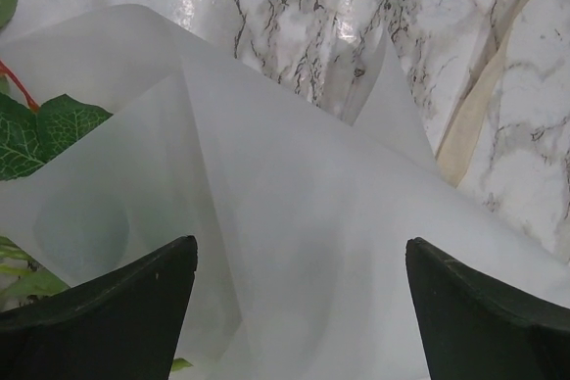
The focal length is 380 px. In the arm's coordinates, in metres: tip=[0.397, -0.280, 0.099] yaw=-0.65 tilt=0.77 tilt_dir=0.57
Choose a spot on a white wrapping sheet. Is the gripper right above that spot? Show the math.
White wrapping sheet: pixel (304, 212)
Where the gripper would land: (287, 233)
Error right in the image ≈ 0.008 m
Error up in the image ≈ 0.009 m
Image right, in the arm's axes = (cos(yaw), sin(yaw)) = (cos(-0.65), sin(-0.65)) = (0.796, -0.605)
Image up, in the arm's axes = (-sin(yaw), cos(yaw)) = (0.605, 0.796)
Move = error right * image right + error up * image up = 0.008 * (0.796, -0.605) + 0.009 * (0.605, 0.796) = (0.012, 0.002) m
New position = tip + move = (0.397, -0.280) + (0.012, 0.002) = (0.409, -0.278) m
Distance to move = sqrt(0.012^2 + 0.002^2) = 0.012 m
Lined up (within 0.02 m)? 0.012 < 0.02, so yes
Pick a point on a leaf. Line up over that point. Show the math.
Leaf: pixel (21, 151)
Where the gripper would land: (287, 233)
Error right in the image ≈ -0.097 m
Error up in the image ≈ 0.037 m
Image right, in the arm's axes = (cos(yaw), sin(yaw)) = (cos(-0.65), sin(-0.65)) = (0.796, -0.605)
Image up, in the arm's axes = (-sin(yaw), cos(yaw)) = (0.605, 0.796)
Move = error right * image right + error up * image up = -0.097 * (0.796, -0.605) + 0.037 * (0.605, 0.796) = (-0.055, 0.088) m
New position = tip + move = (0.397, -0.280) + (-0.055, 0.088) = (0.342, -0.192) m
Distance to move = sqrt((-0.055)^2 + 0.088^2) = 0.104 m
Lined up already (within 0.02 m)? 0.104 >= 0.02, so no
